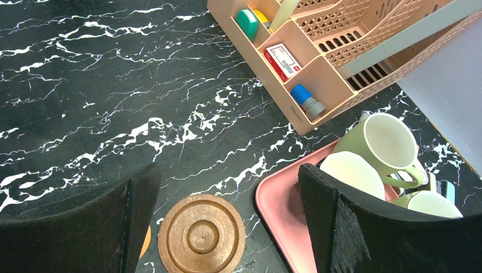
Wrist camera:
**How far must you still advance to be level with the orange-brown coaster at 201,237 (m)?**
0.023

**How far is it from the fingertips to the olive green mug (m)?**
0.285

**If I wanted my jaws lined up with the pink tray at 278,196, how far would I slide sideways (m)?**
0.064 to the right

**how far ahead of the gripper tips is the pink tray along its axis
I need it in m.**
0.084

**Is the orange-brown coaster at 201,237 on the left or right of the gripper as seen in the photo?**
left

